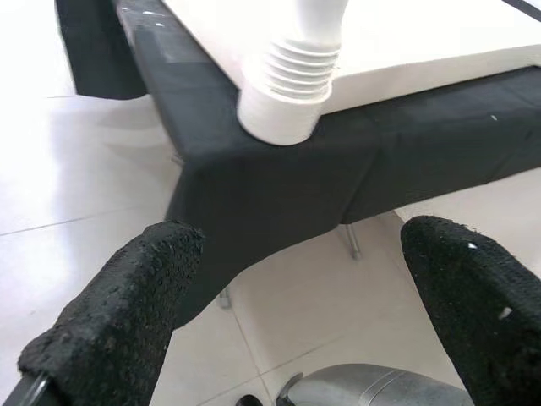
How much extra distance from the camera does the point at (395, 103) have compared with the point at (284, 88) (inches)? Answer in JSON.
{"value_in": 4.4}

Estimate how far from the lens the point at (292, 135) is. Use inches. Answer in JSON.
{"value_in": 9.9}

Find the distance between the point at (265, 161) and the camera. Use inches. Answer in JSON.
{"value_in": 10.3}

